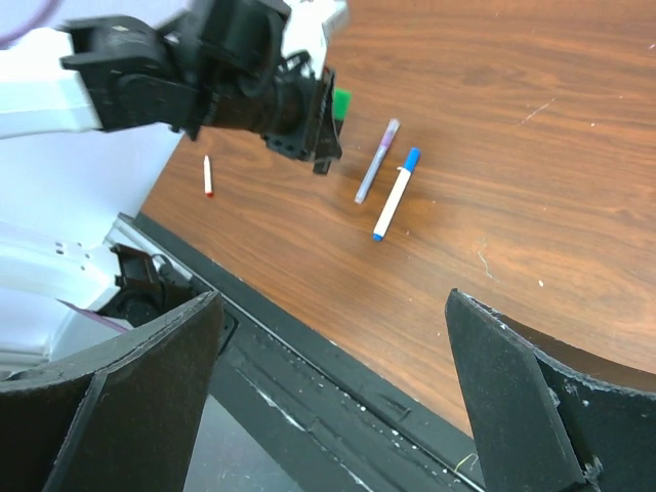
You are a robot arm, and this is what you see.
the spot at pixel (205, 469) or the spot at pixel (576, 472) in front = spot at pixel (576, 472)
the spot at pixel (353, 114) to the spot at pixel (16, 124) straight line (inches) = 15.5
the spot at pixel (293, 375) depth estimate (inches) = 19.1
